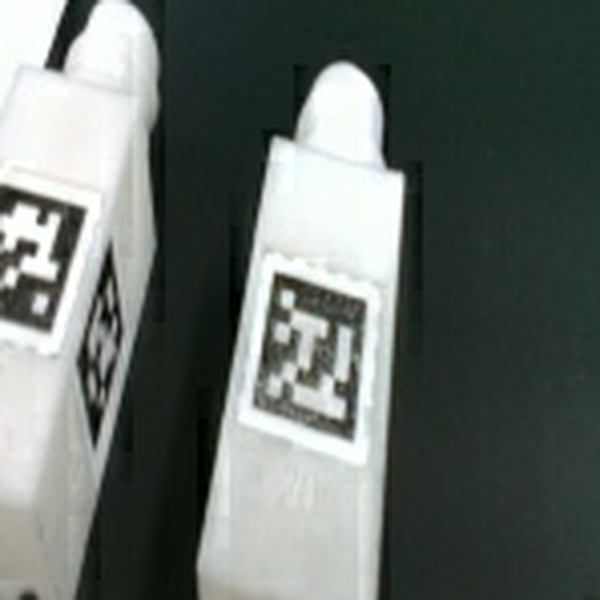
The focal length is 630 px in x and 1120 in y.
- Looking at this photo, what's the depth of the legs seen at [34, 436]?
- roughly 0.114 meters
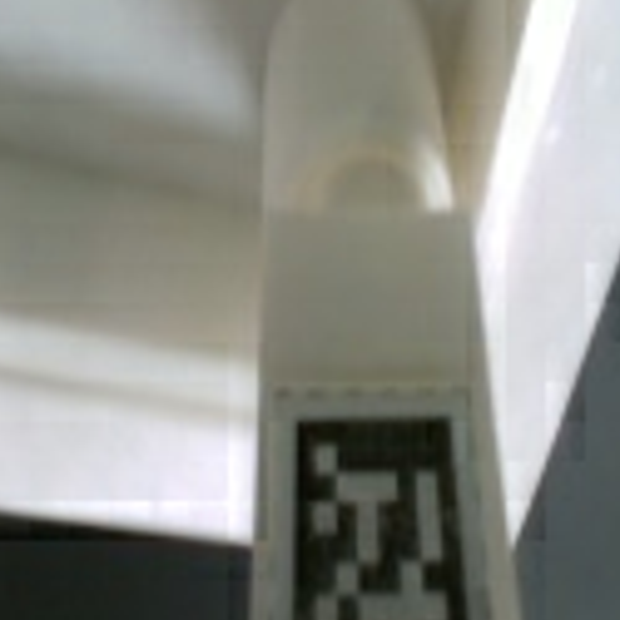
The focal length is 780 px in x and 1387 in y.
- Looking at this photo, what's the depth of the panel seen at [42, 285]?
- roughly 0.137 meters
